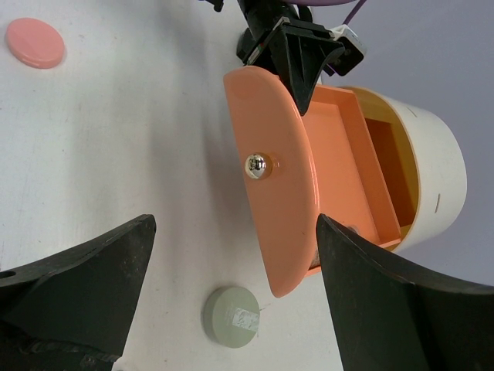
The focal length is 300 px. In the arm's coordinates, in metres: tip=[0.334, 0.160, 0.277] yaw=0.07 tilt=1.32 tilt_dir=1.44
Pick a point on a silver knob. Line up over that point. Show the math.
Silver knob: pixel (256, 164)
Where the gripper would land: (100, 266)
Gap right in the picture ≈ 0.061 m
Gap up in the picture ≈ 0.072 m
Picture right, in the arm's axes = (cos(yaw), sin(yaw)) = (cos(0.07), sin(0.07)) = (0.998, 0.070)
Picture up, in the arm's axes = (-sin(yaw), cos(yaw)) = (-0.070, 0.998)
Move = gap right * picture right + gap up * picture up = 0.061 * (0.998, 0.070) + 0.072 * (-0.070, 0.998) = (0.056, 0.076) m
Target = tip + move = (0.334, 0.160) + (0.056, 0.076) = (0.390, 0.236) m
Distance to move = sqrt(0.056^2 + 0.076^2) = 0.094 m
Lined up before moving (within 0.02 m)? 0.094 >= 0.02, so no
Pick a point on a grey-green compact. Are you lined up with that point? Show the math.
Grey-green compact: pixel (232, 317)
Where the gripper would land: (100, 266)
Gap right in the picture ≈ 0.162 m
Gap up in the picture ≈ -0.053 m
Picture right, in the arm's axes = (cos(yaw), sin(yaw)) = (cos(0.07), sin(0.07)) = (0.998, 0.070)
Picture up, in the arm's axes = (-sin(yaw), cos(yaw)) = (-0.070, 0.998)
Move = gap right * picture right + gap up * picture up = 0.162 * (0.998, 0.070) + (-0.053) * (-0.070, 0.998) = (0.165, -0.042) m
Target = tip + move = (0.334, 0.160) + (0.165, -0.042) = (0.499, 0.118) m
Distance to move = sqrt(0.165^2 + (-0.042)^2) = 0.170 m
Lined up (within 0.02 m)? 0.170 >= 0.02, so no
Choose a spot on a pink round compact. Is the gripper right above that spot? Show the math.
Pink round compact: pixel (35, 42)
Where the gripper would land: (100, 266)
Gap right in the picture ≈ -0.116 m
Gap up in the picture ≈ 0.242 m
Picture right, in the arm's axes = (cos(yaw), sin(yaw)) = (cos(0.07), sin(0.07)) = (0.998, 0.070)
Picture up, in the arm's axes = (-sin(yaw), cos(yaw)) = (-0.070, 0.998)
Move = gap right * picture right + gap up * picture up = -0.116 * (0.998, 0.070) + 0.242 * (-0.070, 0.998) = (-0.133, 0.233) m
Target = tip + move = (0.334, 0.160) + (-0.133, 0.233) = (0.201, 0.393) m
Distance to move = sqrt((-0.133)^2 + 0.233^2) = 0.268 m
Lined up (within 0.02 m)? 0.268 >= 0.02, so no
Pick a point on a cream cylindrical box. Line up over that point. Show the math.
Cream cylindrical box: pixel (432, 178)
Where the gripper would land: (100, 266)
Gap right in the picture ≈ 0.266 m
Gap up in the picture ≈ 0.095 m
Picture right, in the arm's axes = (cos(yaw), sin(yaw)) = (cos(0.07), sin(0.07)) = (0.998, 0.070)
Picture up, in the arm's axes = (-sin(yaw), cos(yaw)) = (-0.070, 0.998)
Move = gap right * picture right + gap up * picture up = 0.266 * (0.998, 0.070) + 0.095 * (-0.070, 0.998) = (0.259, 0.113) m
Target = tip + move = (0.334, 0.160) + (0.259, 0.113) = (0.593, 0.273) m
Distance to move = sqrt(0.259^2 + 0.113^2) = 0.283 m
Lined up before moving (within 0.02 m)? 0.283 >= 0.02, so no
